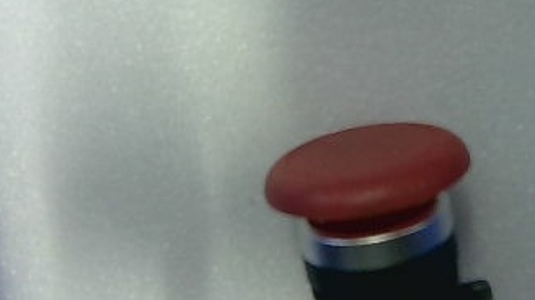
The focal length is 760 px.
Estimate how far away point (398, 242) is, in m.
0.14
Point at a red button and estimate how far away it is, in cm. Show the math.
Position in the image: (362, 175)
Opposite edges: (266, 195), (467, 155)
Apparent span = √((467 − 266)² + (195 − 155)²) = 205 px
True span ≈ 3.9 cm
Distance = focal length × true span ÷ apparent span = 760 × 3.9 ÷ 205 = 14.5 cm
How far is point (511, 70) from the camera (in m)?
0.16
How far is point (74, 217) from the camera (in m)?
0.16
